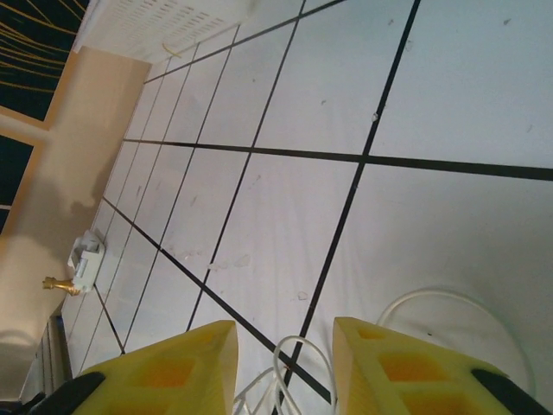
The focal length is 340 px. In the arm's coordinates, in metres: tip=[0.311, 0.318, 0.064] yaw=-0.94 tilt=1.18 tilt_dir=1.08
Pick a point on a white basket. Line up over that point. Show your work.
White basket: pixel (147, 30)
Spot straight below the gripper: (389, 352)
Error right in the image ~ -0.174 m
Error up in the image ~ 0.325 m
Image right, in the arm's axes = (cos(yaw), sin(yaw)) = (cos(-0.94), sin(-0.94)) = (0.590, -0.808)
Image up, in the arm's axes = (-sin(yaw), cos(yaw)) = (0.808, 0.590)
Move = error right * image right + error up * image up = -0.174 * (0.590, -0.808) + 0.325 * (0.808, 0.590) = (0.160, 0.332) m
Goal = tip + move = (0.311, 0.318) + (0.160, 0.332) = (0.471, 0.650) m
Length of the move = sqrt(0.160**2 + 0.332**2) = 0.369 m
Lined up before moving (within 0.02 m)? 0.369 >= 0.02, so no
